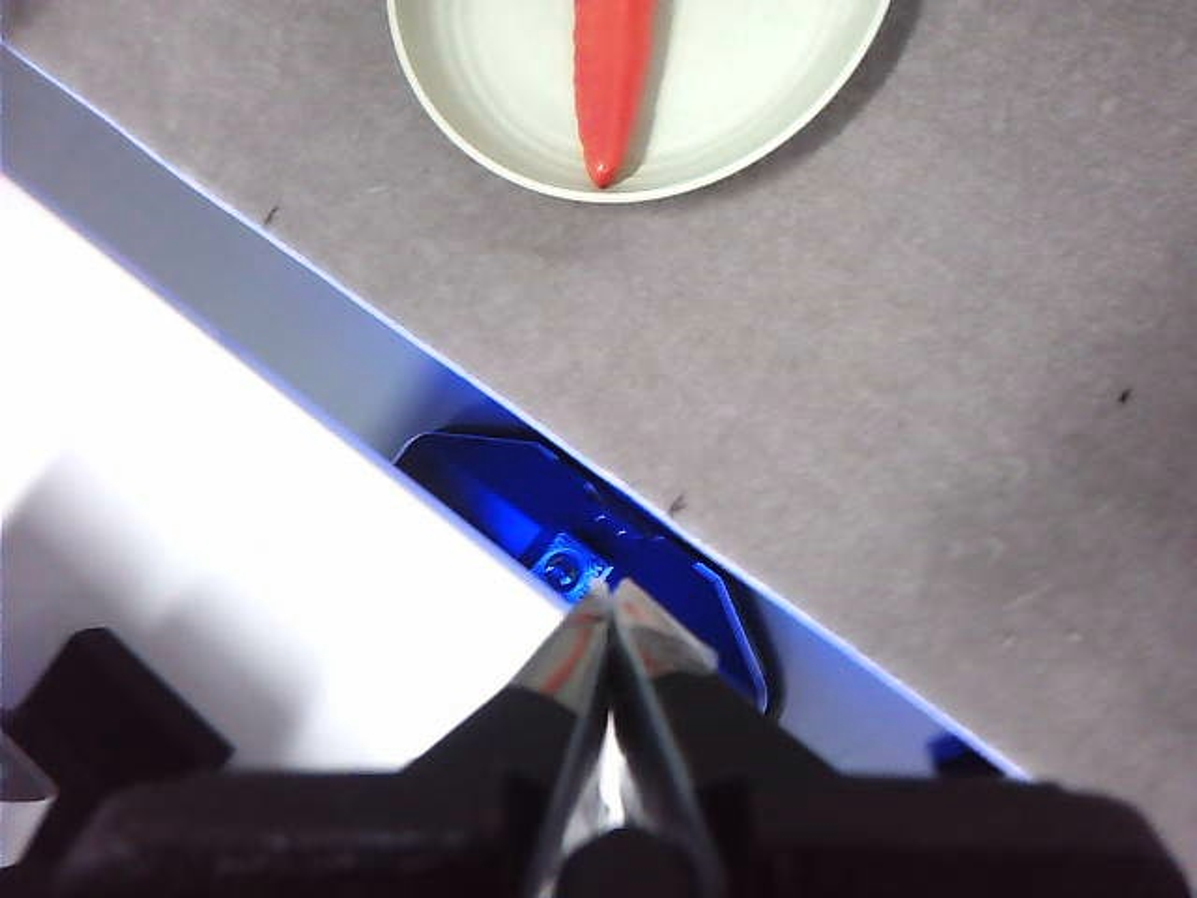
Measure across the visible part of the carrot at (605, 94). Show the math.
Actual span ~ 2.6 cm
Edge pixels: (575, 94), (640, 94)
Span in pixels = 640 - 575 = 65 px
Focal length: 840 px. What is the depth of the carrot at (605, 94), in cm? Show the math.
Distance from the camera = focal length * actual span / span in pixels = 840 * 2.6 / 65 = 33.6 cm
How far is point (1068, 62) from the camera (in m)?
0.311
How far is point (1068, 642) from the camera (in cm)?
29.6
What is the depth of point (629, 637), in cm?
11.1
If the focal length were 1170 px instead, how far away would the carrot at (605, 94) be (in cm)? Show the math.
Distance from the camera = focal length * actual span / span in pixels = 1170 * 2.6 / 65 = 46.8 cm
